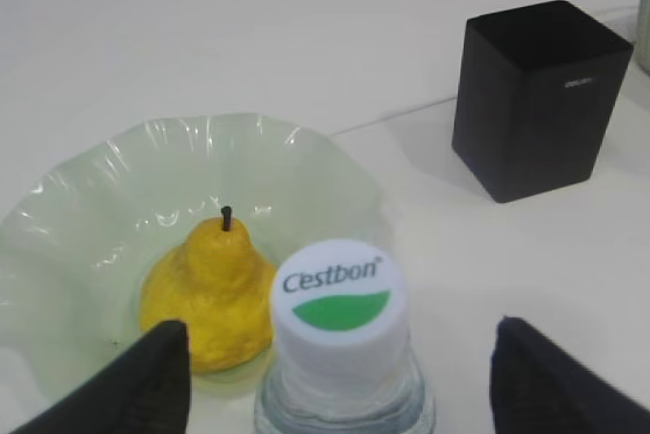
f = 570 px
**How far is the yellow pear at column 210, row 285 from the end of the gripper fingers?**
15.7 cm.

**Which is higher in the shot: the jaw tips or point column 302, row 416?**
The jaw tips.

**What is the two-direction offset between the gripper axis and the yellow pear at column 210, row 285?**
Left by 5.9 cm, down by 5.6 cm.

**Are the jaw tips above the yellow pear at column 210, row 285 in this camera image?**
No.

